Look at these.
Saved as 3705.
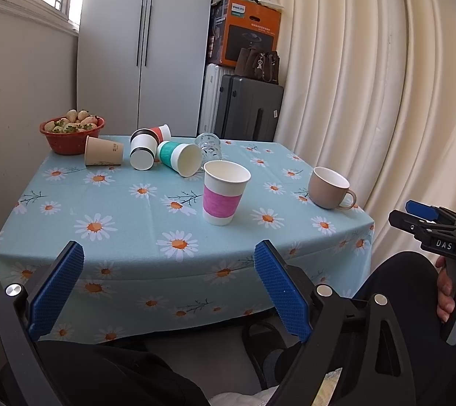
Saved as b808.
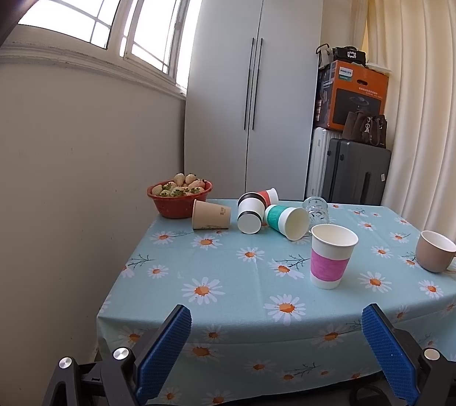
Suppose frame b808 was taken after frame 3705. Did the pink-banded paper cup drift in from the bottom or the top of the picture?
the top

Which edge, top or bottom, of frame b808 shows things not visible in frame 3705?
top

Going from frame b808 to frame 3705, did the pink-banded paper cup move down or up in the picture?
up

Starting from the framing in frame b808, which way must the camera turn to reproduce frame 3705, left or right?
right

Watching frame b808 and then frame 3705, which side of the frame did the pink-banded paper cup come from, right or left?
right

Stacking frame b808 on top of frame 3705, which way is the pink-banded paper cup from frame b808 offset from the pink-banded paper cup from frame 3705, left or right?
right

